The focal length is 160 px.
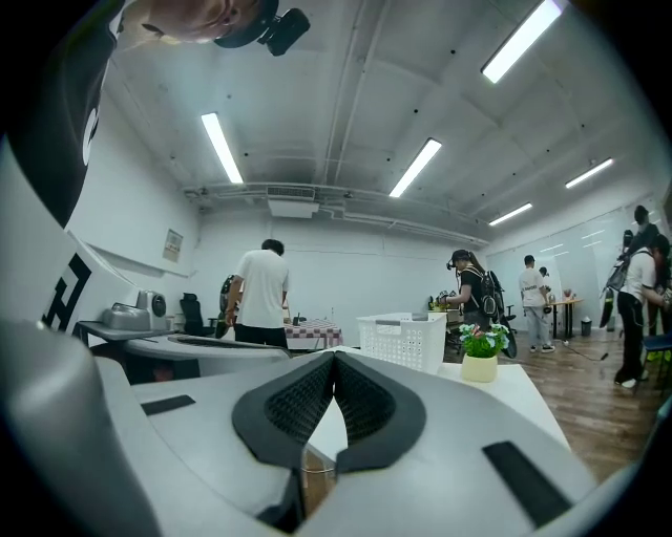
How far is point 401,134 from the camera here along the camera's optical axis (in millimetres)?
2013

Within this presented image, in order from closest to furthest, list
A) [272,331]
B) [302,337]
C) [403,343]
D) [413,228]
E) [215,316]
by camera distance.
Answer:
[403,343] < [272,331] < [302,337] < [215,316] < [413,228]

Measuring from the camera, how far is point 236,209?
10.307 ft

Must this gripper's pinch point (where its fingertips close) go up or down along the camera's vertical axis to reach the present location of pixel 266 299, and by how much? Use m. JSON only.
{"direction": "down", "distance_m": 0.161}

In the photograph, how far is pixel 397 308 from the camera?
3.50 m

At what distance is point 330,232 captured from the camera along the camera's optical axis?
3.49 metres

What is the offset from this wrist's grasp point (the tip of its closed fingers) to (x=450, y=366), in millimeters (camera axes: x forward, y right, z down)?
(410, 485, 339)

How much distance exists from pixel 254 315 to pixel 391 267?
3.18 meters

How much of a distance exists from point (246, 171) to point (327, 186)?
1.63 metres

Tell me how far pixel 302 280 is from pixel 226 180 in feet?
8.45

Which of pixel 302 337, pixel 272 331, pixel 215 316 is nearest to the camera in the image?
pixel 272 331

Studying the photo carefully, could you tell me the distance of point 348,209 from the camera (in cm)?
338.2

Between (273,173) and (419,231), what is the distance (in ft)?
11.45

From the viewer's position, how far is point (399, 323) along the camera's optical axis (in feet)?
1.34

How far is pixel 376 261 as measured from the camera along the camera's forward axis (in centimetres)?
358.5

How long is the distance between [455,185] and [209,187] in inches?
212.57

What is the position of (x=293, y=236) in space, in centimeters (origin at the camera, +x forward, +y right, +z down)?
(331.4, -92.1, -78.2)

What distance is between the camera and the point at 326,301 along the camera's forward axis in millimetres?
3239

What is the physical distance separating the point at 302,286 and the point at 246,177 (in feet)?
8.28

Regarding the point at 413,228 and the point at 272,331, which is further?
the point at 413,228

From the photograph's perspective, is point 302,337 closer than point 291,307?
Yes

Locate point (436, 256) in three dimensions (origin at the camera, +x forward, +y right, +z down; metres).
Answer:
(3.929, 2.757, -0.447)

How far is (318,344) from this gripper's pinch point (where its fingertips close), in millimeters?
3260

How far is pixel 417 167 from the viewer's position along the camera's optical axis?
1.78 meters

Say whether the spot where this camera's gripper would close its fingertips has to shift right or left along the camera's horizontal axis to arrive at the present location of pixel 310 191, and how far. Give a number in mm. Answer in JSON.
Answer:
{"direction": "left", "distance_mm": 453}

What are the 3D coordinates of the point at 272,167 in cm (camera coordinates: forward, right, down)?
(251.2, -118.1, -196.3)

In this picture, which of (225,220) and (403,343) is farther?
(225,220)
